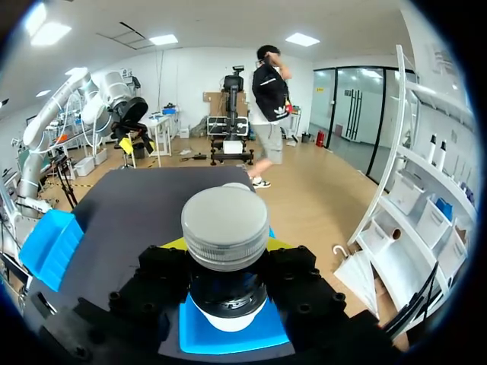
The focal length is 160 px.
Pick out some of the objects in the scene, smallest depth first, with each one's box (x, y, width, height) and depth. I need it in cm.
white storage bin: [94, 148, 13, 18], 233.0 cm
cardboard box: [203, 92, 45, 25], 355.5 cm
red fire extinguisher: [316, 131, 9, 17], 370.5 cm
white storage bin: [180, 128, 9, 10], 380.4 cm

